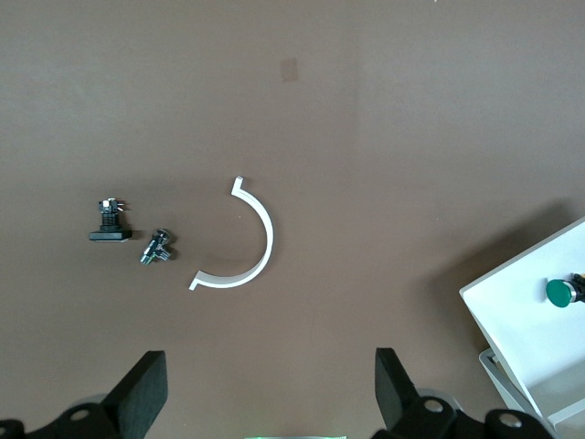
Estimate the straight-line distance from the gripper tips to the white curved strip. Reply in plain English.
Measured from the fingertips, the white curved strip is 421 mm away.
